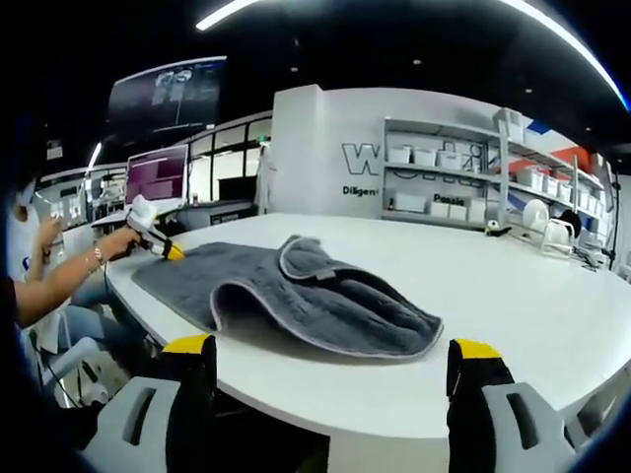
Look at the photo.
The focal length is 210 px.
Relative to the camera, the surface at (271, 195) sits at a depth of 299.9 cm.
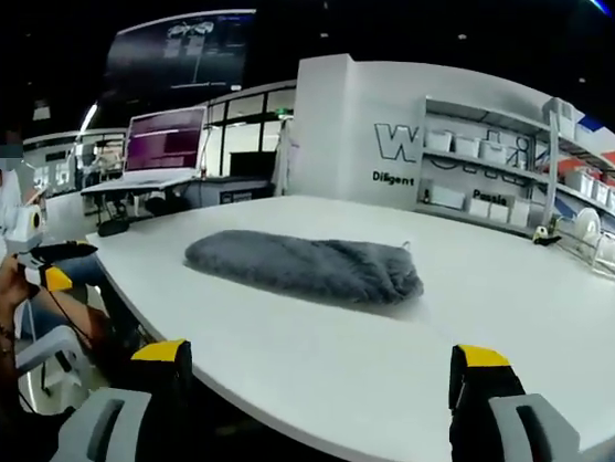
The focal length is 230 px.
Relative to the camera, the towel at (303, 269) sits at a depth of 30.7 cm.
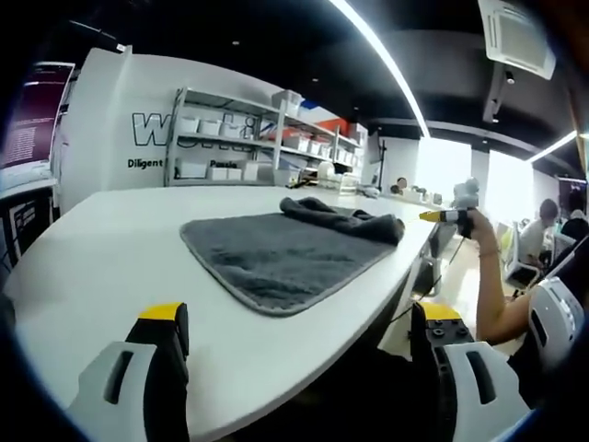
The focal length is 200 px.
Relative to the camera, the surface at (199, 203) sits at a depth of 59.1 cm.
